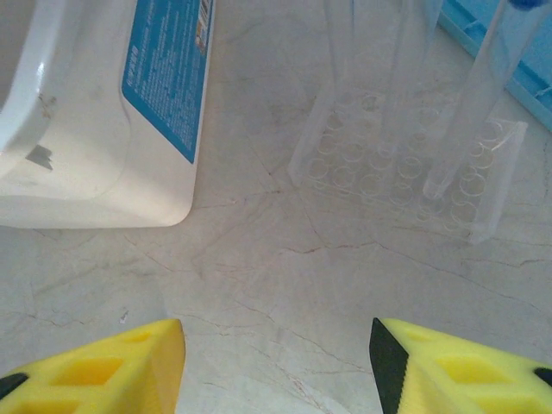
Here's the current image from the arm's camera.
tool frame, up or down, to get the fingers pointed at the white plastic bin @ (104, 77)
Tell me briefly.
You'd move up.
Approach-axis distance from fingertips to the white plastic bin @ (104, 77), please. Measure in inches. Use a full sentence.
Only counting the approach direction, the white plastic bin @ (104, 77) is forward of the fingertip plane by 4.2 in.
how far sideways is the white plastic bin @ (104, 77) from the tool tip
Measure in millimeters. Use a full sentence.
The arm's lateral step to align the jaws with the white plastic bin @ (104, 77) is 84 mm left.
